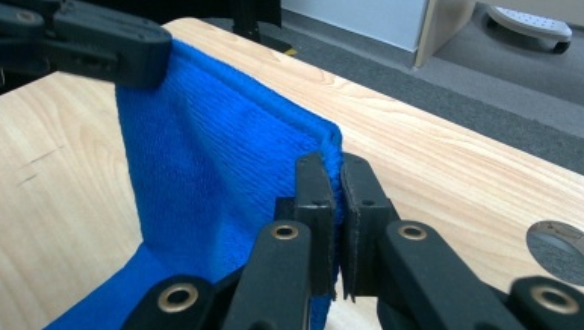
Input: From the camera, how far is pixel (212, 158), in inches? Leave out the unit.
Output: 5.6
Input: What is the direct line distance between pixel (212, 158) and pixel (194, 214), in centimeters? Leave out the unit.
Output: 4.3
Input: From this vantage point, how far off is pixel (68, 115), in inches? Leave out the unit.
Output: 14.2
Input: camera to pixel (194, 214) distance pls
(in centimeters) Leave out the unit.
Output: 17.1
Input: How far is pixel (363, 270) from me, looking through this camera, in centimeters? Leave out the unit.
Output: 7.6
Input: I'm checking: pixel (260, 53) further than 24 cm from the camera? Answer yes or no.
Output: Yes.
